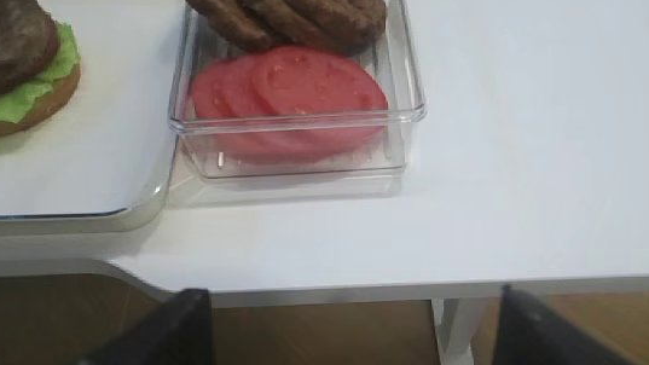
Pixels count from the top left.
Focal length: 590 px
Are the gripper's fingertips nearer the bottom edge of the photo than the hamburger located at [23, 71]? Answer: Yes.
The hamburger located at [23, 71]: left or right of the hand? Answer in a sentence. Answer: To center on the hamburger located at [23, 71], the arm must translate left.
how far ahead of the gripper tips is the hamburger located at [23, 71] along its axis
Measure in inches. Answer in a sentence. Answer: The hamburger located at [23, 71] lies ahead of the gripper tips, along the gripper axis, by 9.8 inches.
